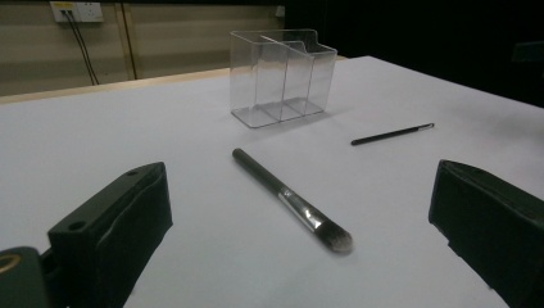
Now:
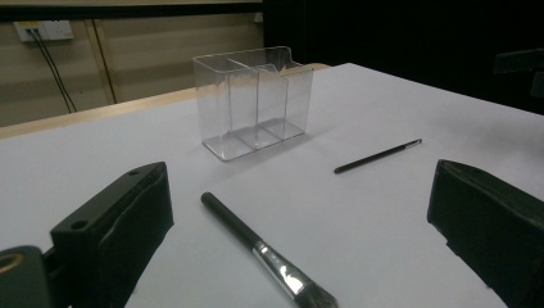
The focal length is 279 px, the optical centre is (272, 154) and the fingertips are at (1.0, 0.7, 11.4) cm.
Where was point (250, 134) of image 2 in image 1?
[276, 108]
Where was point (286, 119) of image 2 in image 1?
[308, 99]
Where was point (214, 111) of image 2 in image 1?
[246, 81]
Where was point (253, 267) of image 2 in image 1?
[278, 210]
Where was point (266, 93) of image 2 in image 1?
[292, 74]
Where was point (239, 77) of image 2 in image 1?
[271, 51]
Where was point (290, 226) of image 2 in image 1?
[311, 181]
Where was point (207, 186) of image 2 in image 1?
[237, 145]
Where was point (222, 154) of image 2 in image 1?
[250, 122]
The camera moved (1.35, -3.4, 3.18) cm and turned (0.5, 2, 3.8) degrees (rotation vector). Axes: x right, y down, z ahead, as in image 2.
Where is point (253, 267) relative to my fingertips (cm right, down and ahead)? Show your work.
Match in image 1: (278, 210)
Lens distortion: small
With the camera's turn undone = (278, 210) rotated by (-0.5, -2, -3.8) degrees = (272, 212)
Disparity in y = 212 - 267 = -55 px
Pixels from centre = 212 - 154 = 58 px
Depth = (focal length * move down - pixels from centre * move ahead) / disparity = (279 * (-3.4) - 58 * 3.18) / (-55) = (-948.6 - 184.44) / (-55) = -1133.04 / (-55) = 20.6 cm
Right of the camera = (x - centre x) * depth / focal length = (253 - 272) * 20.6 / 279 = -1.4 cm
Down from the camera = (y - centre y) * depth / focal length = (267 - 154) * 20.6 / 279 = 8.3 cm
Offset = (right, down, depth) - fingertips = (-1.4, 8.3, 20.6) - (1.0, 0.7, 11.4) = (-2.4, 7.6, 9.2) cm
Would the fingertips close on that exact spot? no
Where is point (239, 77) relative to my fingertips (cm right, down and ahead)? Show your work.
Match in image 1: (271, 51)
Lens distortion: small
With the camera's turn undone = (271, 51) rotated by (-0.5, -2, -3.8) degrees = (255, 54)
Disparity in y = 54 - 77 = -23 px
Pixels from centre = 54 - 154 = -100 px
Depth = (focal length * move down - pixels from centre * move ahead) / disparity = (279 * (-3.4) - (-100) * 3.18) / (-23) = (-948.6 - (-318)) / (-23) = -630.6 / (-23) = 27.4 cm
Right of the camera = (x - centre x) * depth / focal length = (239 - 272) * 27.4 / 279 = -3.2 cm
Down from the camera = (y - centre y) * depth / focal length = (77 - 154) * 27.4 / 279 = -7.6 cm
Offset = (right, down, depth) - fingertips = (-3.2, -7.6, 27.4) - (1.0, 0.7, 11.4) = (-4.2, -8.3, 16.0) cm
Would the fingertips close on that exact spot? no
